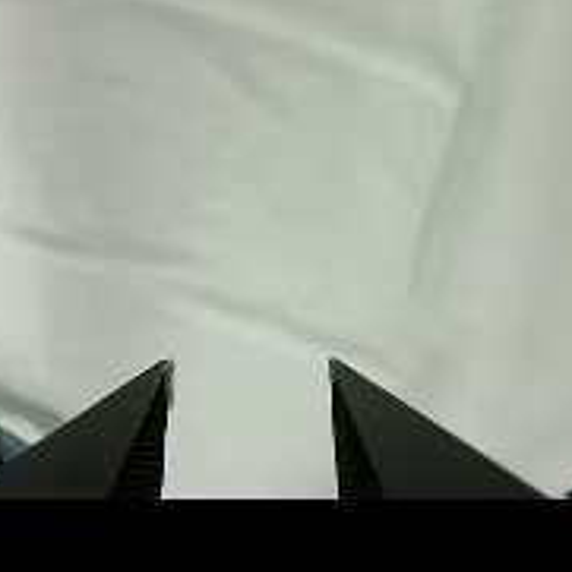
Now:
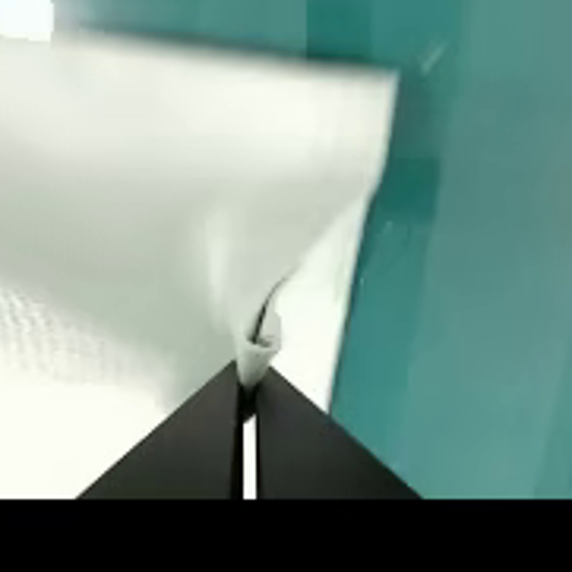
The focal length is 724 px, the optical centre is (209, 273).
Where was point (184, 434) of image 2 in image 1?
on the gripper
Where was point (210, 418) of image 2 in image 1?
on the gripper
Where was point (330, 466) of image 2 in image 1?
on the gripper
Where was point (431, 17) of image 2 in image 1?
out of view
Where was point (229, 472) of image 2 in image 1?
on the gripper
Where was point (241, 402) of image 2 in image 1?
on the gripper
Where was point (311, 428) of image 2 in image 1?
on the gripper
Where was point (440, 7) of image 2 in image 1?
out of view
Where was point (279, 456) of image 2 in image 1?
on the gripper
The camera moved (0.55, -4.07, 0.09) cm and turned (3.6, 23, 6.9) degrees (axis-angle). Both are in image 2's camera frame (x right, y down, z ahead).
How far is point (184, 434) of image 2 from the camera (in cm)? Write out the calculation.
Match in image 1: it moves with the camera, so can't triangulate
Depth by eye ~ 12.5 cm
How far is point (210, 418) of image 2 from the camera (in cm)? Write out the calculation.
Match in image 1: it moves with the camera, so can't triangulate
Depth by eye ~ 13.2 cm
